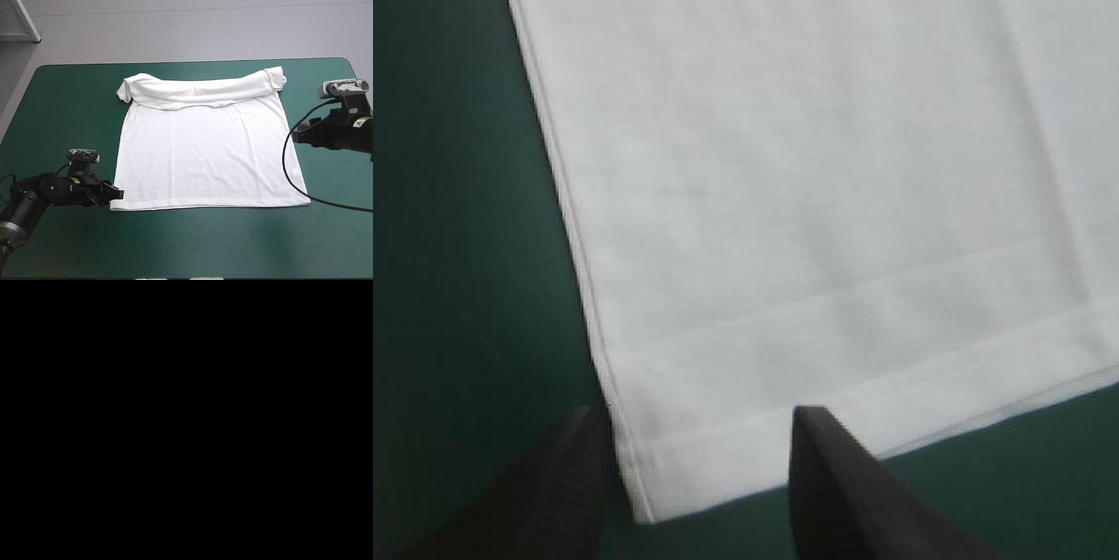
* **distance, fingertips to the shirt located at 805,196:** 10 centimetres
